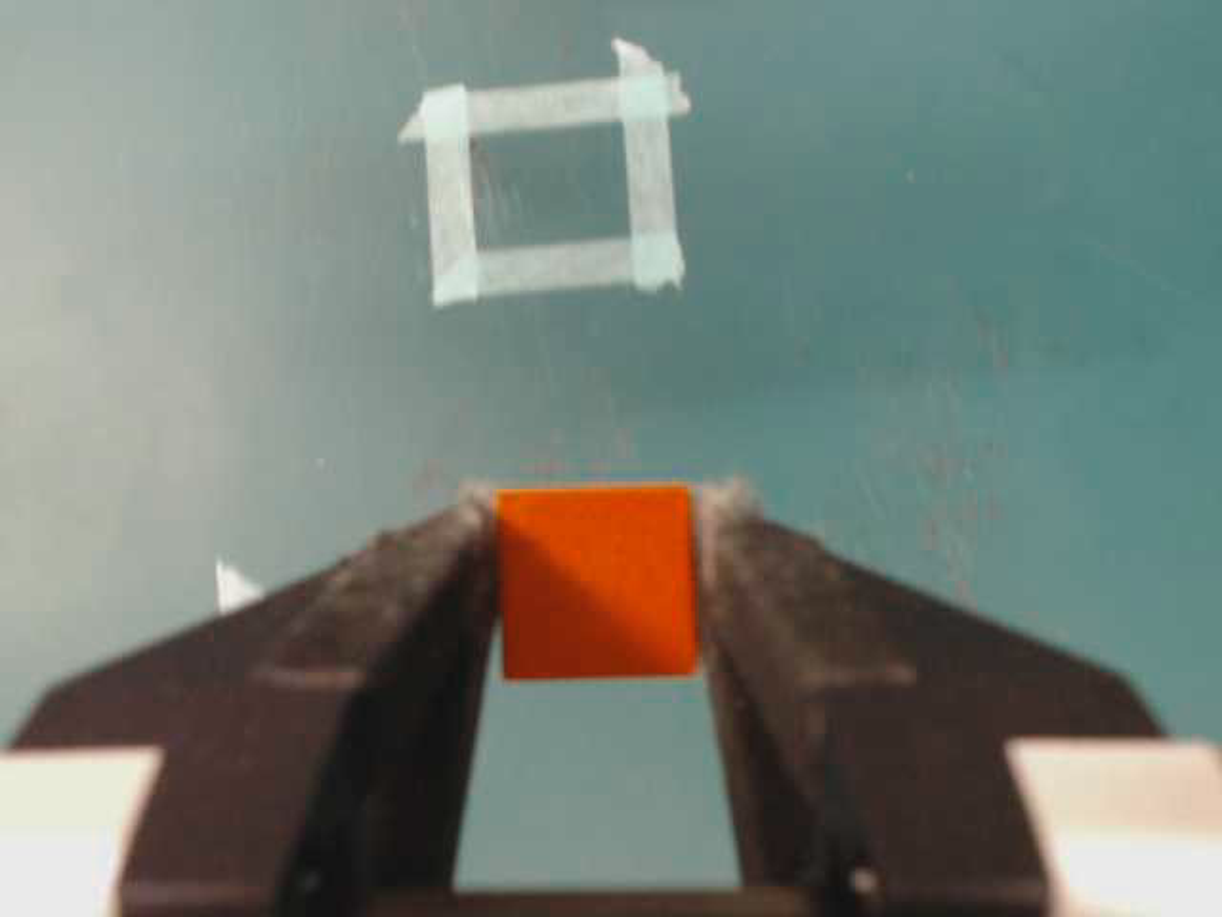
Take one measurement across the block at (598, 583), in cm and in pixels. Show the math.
Physical size ≈ 2.4 cm
Opposite edges: (594, 488), (602, 678)
Size in pixels = √((602 - 594)² + (678 - 488)²) = 190 px
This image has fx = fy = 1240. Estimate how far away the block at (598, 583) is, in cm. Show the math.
Depth = focal length · physical size / size in pixels = 1240 · 2.4 / 190 = 15.7 cm
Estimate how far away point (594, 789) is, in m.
0.29
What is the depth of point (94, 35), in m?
0.34
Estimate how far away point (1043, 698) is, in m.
0.09
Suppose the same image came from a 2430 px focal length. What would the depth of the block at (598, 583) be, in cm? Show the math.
Depth = focal length · physical size / size in pixels = 2430 · 2.4 / 190 = 30.7 cm
